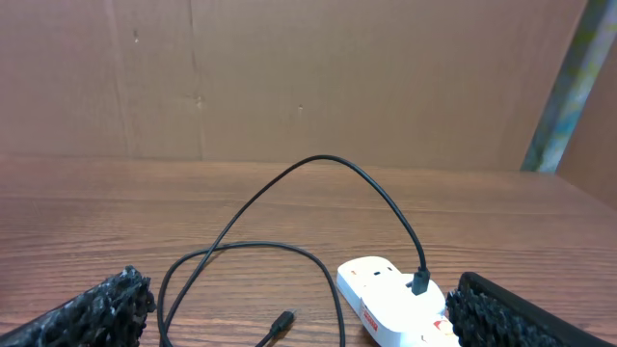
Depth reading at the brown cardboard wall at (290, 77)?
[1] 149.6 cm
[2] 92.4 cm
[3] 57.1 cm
[3]
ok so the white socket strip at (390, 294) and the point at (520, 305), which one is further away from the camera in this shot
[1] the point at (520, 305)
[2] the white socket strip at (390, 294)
[2]
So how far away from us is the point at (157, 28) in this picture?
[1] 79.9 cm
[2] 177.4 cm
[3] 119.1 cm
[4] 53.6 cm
[4]
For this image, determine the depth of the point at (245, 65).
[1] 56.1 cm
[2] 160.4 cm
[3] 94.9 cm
[1]
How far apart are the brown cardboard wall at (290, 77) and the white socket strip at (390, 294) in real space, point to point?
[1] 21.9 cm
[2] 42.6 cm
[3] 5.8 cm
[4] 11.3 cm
[2]
